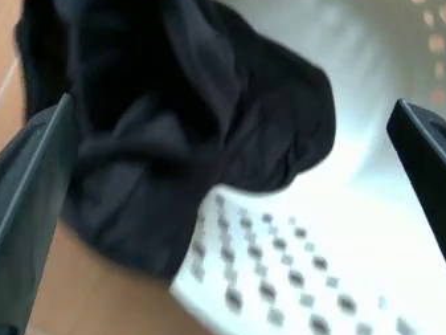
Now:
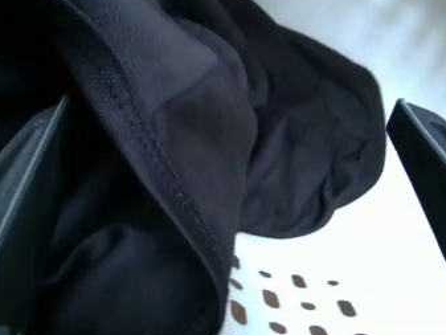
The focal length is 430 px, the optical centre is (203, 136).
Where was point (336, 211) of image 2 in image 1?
[298, 173]
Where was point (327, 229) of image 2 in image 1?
[289, 188]
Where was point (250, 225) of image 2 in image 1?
[232, 181]
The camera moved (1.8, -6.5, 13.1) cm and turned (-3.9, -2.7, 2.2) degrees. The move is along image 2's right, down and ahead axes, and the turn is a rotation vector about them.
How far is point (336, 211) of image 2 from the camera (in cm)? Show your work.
Match in image 1: (298, 173)
Lens distortion: small
Corrected for the turn = (298, 173) rotated by (3.9, 2.7, -2.2) degrees = (320, 140)
Shift in y = 140 − 211 = -71 px
Pixels from centre = 140 − 136 = 4 px
Depth = (focal length × move down − pixels from centre × move ahead) / shift = (430 × (-6.5) − 4 × 13.1) / (-71) = (-2795 − 52.4) / (-71) = -2847.4 / (-71) = 40.1 cm
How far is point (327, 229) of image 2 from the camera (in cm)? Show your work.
Match in image 1: (289, 188)
Lens distortion: small
Corrected for the turn = (289, 188) rotated by (3.9, 2.7, -2.2) degrees = (311, 155)
Shift in y = 155 − 229 = -74 px
Pixels from centre = 155 − 136 = 19 px
Depth = (focal length × move down − pixels from centre × move ahead) / shift = (430 × (-6.5) − 19 × 13.1) / (-74) = (-2795 − 248.9) / (-74) = -3043.9 / (-74) = 41.1 cm
